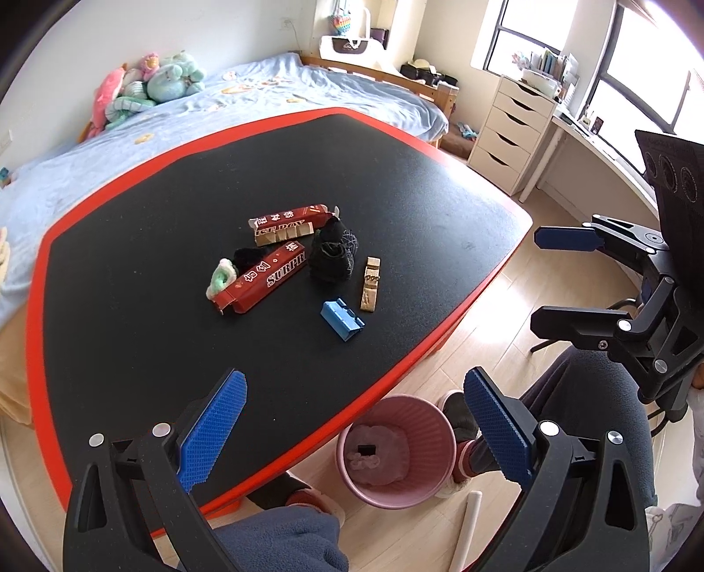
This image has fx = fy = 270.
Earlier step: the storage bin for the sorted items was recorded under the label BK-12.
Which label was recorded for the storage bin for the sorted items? The recorded label was BK-12.
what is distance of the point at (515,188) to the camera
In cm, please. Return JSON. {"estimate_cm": 131.3}
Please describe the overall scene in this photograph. A black table with a red edge stands in a bright bedroom, holding red wrappers, clips and small soft fabric items. A bed with plush toys is behind it, and a drawer unit and a desk stand near the windows. Black gripper parts with blue pads extend into the view, and a bin rests on the floor beside a person's legs.
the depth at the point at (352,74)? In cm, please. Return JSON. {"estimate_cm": 94.7}
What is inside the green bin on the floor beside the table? The bin is pink, not green.
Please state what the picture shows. The picture shows robotic gripper parts around a dark table scattered with small items in a bedroom.
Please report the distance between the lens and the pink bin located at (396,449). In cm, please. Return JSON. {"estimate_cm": 55.5}
